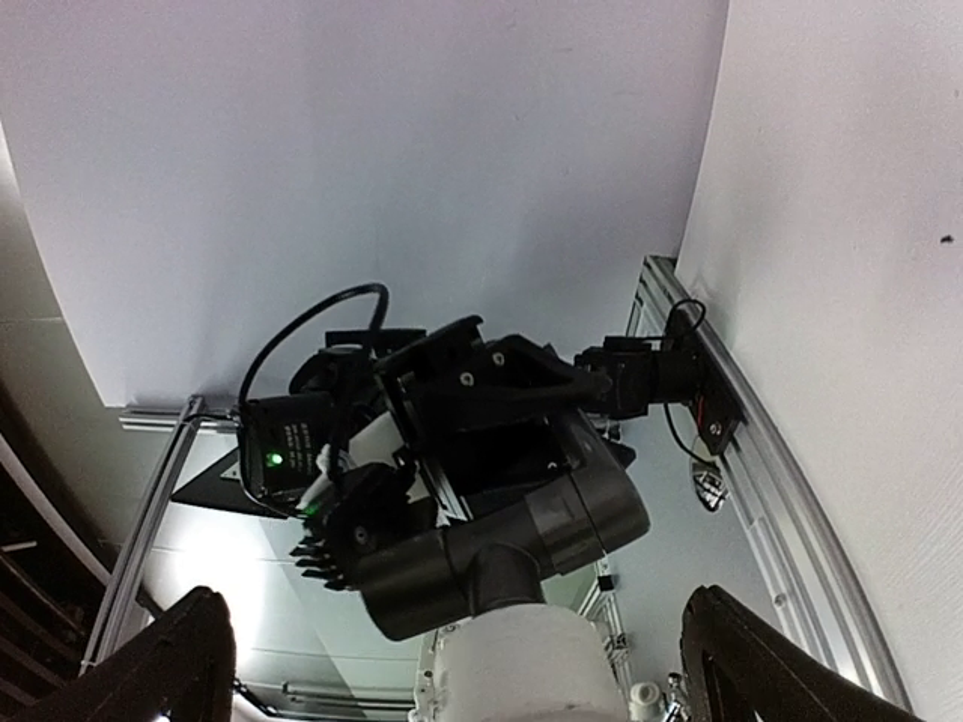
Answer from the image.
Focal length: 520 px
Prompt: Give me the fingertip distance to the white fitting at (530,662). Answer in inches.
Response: About 0.5 in

